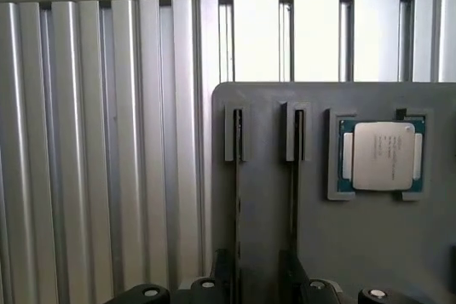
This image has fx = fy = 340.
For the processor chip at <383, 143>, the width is 3.7 cm.
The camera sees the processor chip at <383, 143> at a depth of 20.5 cm.
